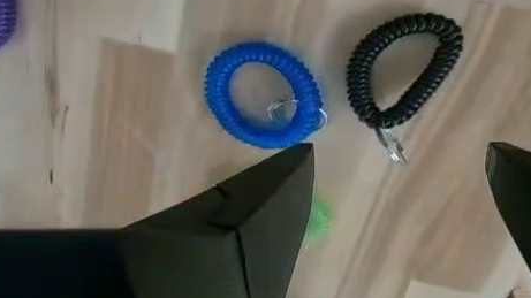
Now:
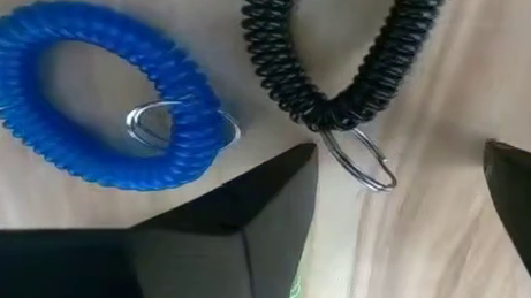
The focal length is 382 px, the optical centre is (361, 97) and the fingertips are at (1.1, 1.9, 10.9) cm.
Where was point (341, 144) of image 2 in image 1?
[384, 135]
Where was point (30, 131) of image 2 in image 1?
[216, 106]
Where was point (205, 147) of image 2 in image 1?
[307, 128]
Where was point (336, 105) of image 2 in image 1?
[385, 114]
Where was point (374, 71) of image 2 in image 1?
[409, 99]
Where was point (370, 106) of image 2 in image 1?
[402, 117]
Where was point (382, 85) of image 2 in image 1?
[411, 107]
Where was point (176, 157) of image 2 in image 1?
[290, 131]
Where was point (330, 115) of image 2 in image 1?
[380, 119]
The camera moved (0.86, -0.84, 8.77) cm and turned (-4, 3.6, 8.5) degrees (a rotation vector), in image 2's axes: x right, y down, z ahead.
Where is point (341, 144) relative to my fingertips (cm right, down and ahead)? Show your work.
In image 1: (384, 135)
Lens distortion: small
Without the rotation = (384, 135) rotated by (4, -3.6, -8.5) degrees = (363, 106)
Parallax in y = 106 - 144 = -38 px
Pixels from centre = 106 - 97 = 9 px
Depth = (focal length * move down - pixels from centre * move ahead) / parallax = (382 * (-0.84) - 9 * 8.77) / (-38) = (-320.88 - 78.93) / (-38) = -399.81 / (-38) = 10.5 cm
Right of the camera = (x - centre x) * depth / focal length = (341 - 361) * 10.5 / 382 = -0.5 cm
Down from the camera = (y - centre y) * depth / focal length = (144 - 97) * 10.5 / 382 = 1.3 cm
From the fingertips = (right, down, depth) - fingertips = (-0.5, 1.3, 10.5) - (1.1, 1.9, 10.9) = (-1.6, -0.6, -0.4) cm
Is that point where the fingertips would close? yes
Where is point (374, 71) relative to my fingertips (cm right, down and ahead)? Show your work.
In image 1: (409, 99)
Lens distortion: small
Without the rotation = (409, 99) rotated by (4, -3.6, -8.5) degrees = (383, 67)
Parallax in x = 383 - 374 = 9 px, too small to triangulate
Depth by eye ~ 9.4 cm
Right of the camera = (x - centre x) * depth / focal length = (374 - 361) * 9.4 / 382 = 0.3 cm
Down from the camera = (y - centre y) * depth / focal length = (71 - 97) * 9.4 / 382 = -0.6 cm
From the fingertips = (right, down, depth) - fingertips = (0.3, -0.6, 9.4) - (1.1, 1.9, 10.9) = (-0.8, -2.5, -1.5) cm
Is that point where the fingertips would close? no
